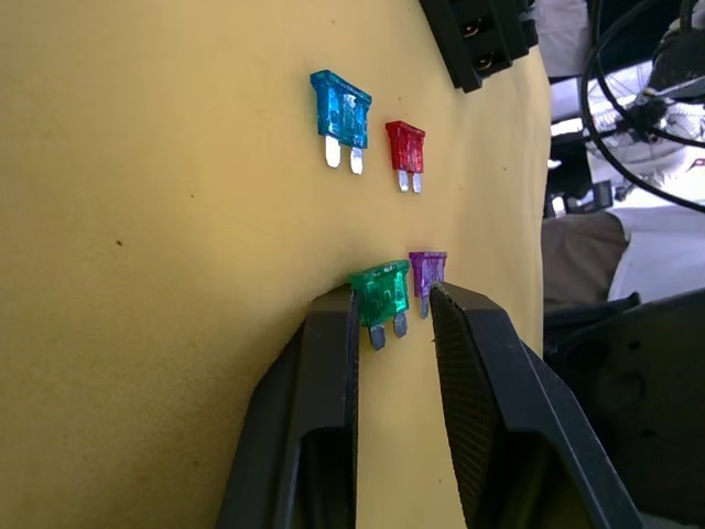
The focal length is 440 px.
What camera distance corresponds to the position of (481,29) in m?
0.18

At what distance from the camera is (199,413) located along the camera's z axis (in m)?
0.07

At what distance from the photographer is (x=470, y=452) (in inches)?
2.66

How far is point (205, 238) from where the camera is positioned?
0.07 meters

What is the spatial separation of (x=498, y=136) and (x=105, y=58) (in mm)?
227

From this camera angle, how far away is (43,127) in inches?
2.17

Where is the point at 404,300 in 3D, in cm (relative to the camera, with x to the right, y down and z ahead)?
(1.3, 1.0, 11.3)

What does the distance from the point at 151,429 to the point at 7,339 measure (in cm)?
2.2

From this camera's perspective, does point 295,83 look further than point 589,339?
No

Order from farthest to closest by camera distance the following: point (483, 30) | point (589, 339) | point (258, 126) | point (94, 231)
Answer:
point (589, 339), point (483, 30), point (258, 126), point (94, 231)

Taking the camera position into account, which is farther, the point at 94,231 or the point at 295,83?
the point at 295,83

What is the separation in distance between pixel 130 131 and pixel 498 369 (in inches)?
2.56

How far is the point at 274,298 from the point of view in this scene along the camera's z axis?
0.08 metres

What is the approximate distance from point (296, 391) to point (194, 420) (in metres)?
0.02

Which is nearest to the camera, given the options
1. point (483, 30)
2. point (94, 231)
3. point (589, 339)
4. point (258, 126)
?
point (94, 231)

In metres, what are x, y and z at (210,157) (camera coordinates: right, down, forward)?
(-0.025, -0.018, 0.075)

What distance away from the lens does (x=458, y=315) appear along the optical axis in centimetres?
7.8

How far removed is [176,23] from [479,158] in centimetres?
16.7

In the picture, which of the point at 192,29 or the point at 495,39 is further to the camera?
the point at 495,39

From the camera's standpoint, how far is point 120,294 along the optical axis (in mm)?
61

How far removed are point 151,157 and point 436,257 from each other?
94 millimetres

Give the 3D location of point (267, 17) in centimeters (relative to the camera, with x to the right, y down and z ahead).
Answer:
(-1.8, -5.2, 9.2)

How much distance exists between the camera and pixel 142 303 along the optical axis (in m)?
0.06
